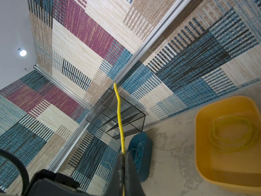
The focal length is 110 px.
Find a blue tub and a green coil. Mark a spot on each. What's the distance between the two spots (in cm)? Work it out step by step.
Blue tub: pixel (145, 149), depth ≈ 57.9 cm
Green coil: pixel (135, 152), depth ≈ 70.6 cm
Offset in the image plane ≈ 8.6 cm
Depth offset = 70.6 - 57.9 = 12.7 cm
Straight-line distance = √(offset in the image plane² + depth offset²) = √(8.6² + 12.7²) = 15.3 cm
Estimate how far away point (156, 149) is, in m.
0.592
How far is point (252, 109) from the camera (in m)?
0.328
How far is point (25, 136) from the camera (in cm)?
70.1
